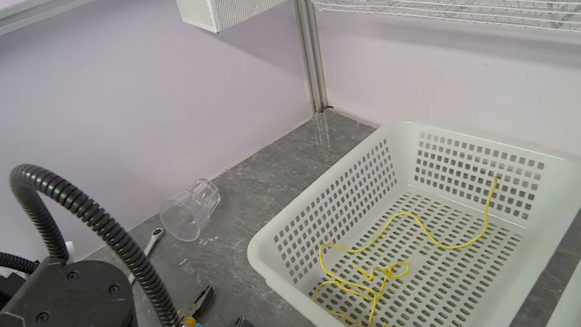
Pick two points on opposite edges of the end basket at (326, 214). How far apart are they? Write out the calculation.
Physical span ≈ 26.7 cm
Opposite edges: (329, 168), (526, 297)
Span in pixels = √((526 - 329)² + (297 - 168)²) = 235 px
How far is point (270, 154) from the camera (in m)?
0.790
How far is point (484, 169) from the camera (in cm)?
49.6
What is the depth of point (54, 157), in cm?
64.3
